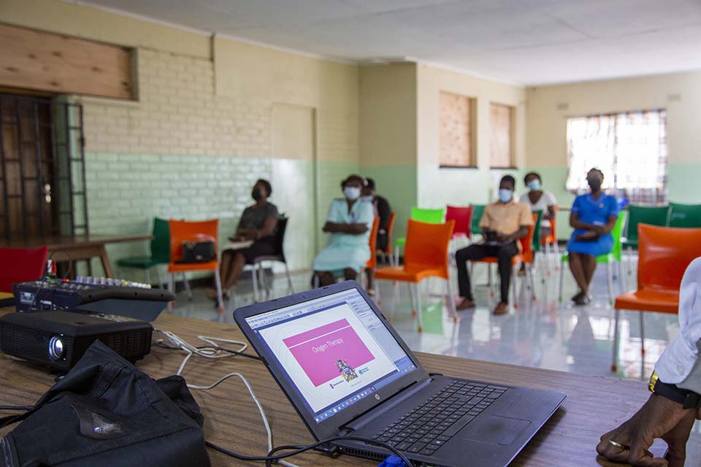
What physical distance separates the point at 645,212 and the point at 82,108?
5.50m

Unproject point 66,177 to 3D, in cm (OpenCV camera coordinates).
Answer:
(-263, -52, 605)

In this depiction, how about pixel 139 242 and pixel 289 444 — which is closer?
pixel 289 444

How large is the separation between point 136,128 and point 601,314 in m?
4.69

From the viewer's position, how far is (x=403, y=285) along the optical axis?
7.13 m

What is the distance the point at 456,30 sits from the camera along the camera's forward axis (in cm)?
707

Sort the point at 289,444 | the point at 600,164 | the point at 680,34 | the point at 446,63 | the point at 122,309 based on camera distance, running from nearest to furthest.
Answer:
the point at 289,444 → the point at 122,309 → the point at 680,34 → the point at 446,63 → the point at 600,164

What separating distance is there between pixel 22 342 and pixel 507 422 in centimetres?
109

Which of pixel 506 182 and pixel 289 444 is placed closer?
pixel 289 444

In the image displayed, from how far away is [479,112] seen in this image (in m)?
10.3

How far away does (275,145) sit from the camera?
26.3 feet

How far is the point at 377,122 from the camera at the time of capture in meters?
9.12

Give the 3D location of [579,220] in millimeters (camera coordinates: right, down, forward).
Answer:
(2051, -115, 5844)

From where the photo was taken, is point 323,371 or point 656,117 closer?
point 323,371

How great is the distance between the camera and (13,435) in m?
0.88

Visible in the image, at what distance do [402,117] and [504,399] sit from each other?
7933 millimetres

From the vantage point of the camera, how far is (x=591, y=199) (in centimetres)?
580

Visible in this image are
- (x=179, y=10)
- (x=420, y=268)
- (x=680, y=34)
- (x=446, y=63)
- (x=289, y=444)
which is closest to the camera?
(x=289, y=444)

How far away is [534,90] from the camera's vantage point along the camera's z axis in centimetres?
1154

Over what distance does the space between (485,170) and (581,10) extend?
433cm

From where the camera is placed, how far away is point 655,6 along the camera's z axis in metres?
6.21

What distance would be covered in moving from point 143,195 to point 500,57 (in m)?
5.04

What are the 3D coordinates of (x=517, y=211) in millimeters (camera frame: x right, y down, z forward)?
(1518, -203, 5934)
